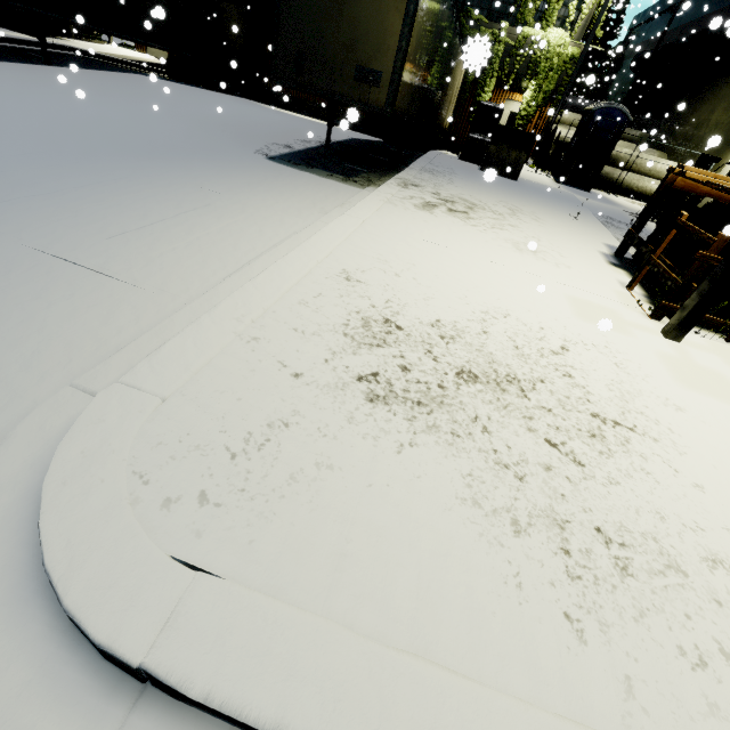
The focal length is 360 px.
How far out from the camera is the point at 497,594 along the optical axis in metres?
1.71

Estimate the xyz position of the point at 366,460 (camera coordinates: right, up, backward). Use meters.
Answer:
(0.01, -0.56, -2.13)

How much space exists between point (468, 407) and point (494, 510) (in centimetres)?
81

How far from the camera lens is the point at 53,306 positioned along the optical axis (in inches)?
117

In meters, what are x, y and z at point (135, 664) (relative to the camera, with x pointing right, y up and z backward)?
(-0.80, -1.04, -1.26)

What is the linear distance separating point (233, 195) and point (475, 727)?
6.67 m

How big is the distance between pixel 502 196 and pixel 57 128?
9.70 metres

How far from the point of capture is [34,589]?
4.98 feet

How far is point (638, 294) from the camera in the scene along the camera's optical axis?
18.5ft

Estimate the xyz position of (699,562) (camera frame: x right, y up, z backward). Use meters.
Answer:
(1.91, -1.13, -2.08)

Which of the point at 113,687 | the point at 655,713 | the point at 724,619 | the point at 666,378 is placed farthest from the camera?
the point at 666,378

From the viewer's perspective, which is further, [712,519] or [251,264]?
[251,264]

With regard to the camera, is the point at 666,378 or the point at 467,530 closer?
the point at 467,530

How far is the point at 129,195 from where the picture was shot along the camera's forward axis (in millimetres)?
5062

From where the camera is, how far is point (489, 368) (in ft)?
10.3

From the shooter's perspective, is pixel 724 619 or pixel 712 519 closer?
pixel 724 619

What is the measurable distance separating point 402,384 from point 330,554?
4.41 ft

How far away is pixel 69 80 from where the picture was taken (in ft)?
34.8

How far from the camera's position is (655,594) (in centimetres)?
187

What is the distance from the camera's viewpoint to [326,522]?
180cm

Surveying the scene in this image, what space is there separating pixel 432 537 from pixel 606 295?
16.3 ft

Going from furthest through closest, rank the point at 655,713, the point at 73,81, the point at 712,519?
the point at 73,81 → the point at 712,519 → the point at 655,713

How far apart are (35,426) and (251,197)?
16.7 feet
